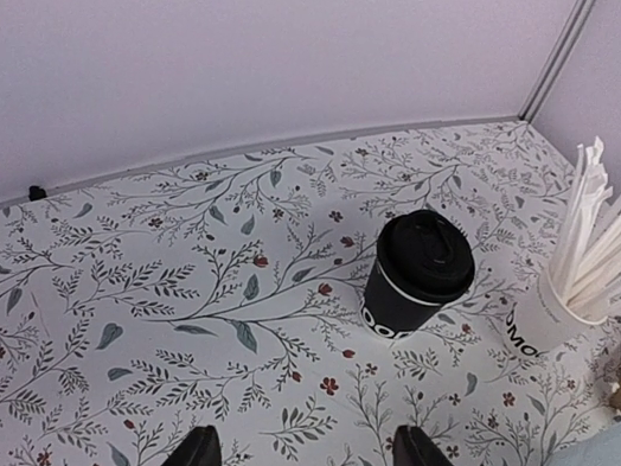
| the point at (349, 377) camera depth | 35.9 centimetres |
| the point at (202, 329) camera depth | 36.2 centimetres |
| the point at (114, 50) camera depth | 36.8 centimetres |
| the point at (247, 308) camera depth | 38.7 centimetres |
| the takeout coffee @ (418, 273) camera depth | 30.4 centimetres |
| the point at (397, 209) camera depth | 52.1 centimetres |
